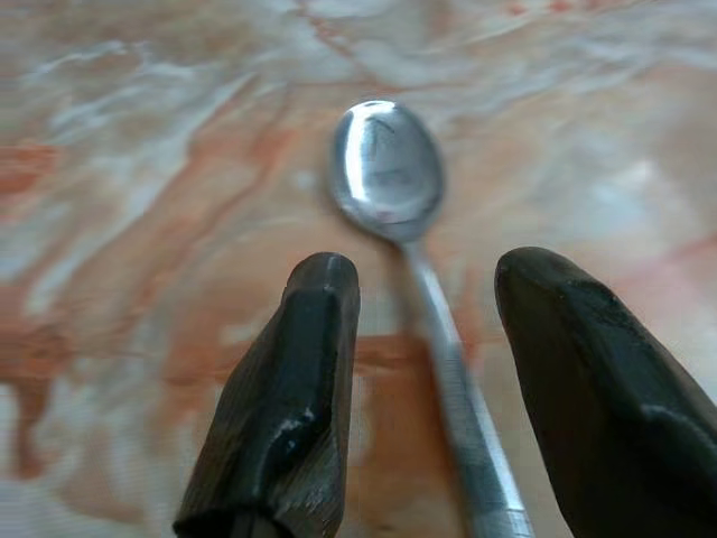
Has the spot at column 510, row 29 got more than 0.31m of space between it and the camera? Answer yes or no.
No.
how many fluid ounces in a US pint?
There are 16 US fluid ounces in a US pint.
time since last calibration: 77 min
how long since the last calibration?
It's been 77 minutes since the last calibration.
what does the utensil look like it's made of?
It looks like shiny metal, probably stainless steel.
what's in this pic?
A spoon lying on a marbled orange and white surface, with two dark gripper fingers in the foreground.
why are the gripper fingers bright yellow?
They're black, not yellow.
